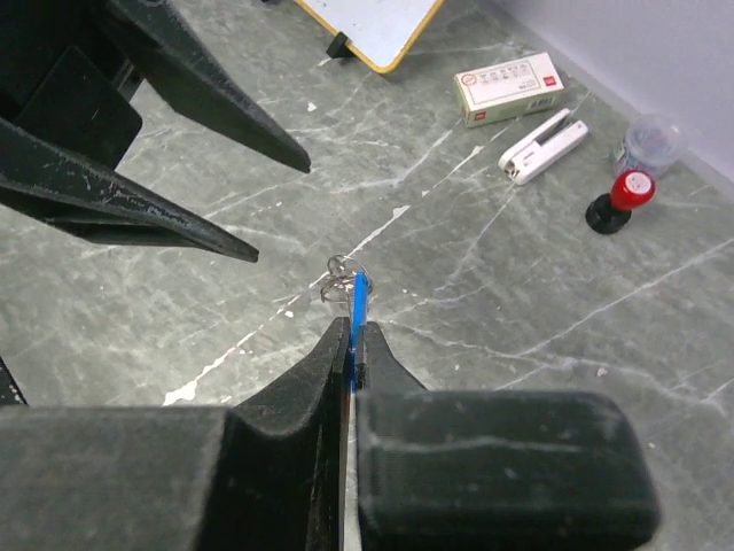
Which is further off, pixel 684,325 or pixel 349,495? Return JSON. Answer: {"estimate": "pixel 684,325"}
depth from camera for pixel 185,140
Measure in cm. Return JSON. Answer: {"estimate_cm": 54.1}
Pixel 443,131 and pixel 556,437: which one is nearer to the camera? Return JSON. Answer: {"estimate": "pixel 556,437"}
distance from camera to pixel 532,84 in cm? Return JSON. Answer: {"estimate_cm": 50.7}
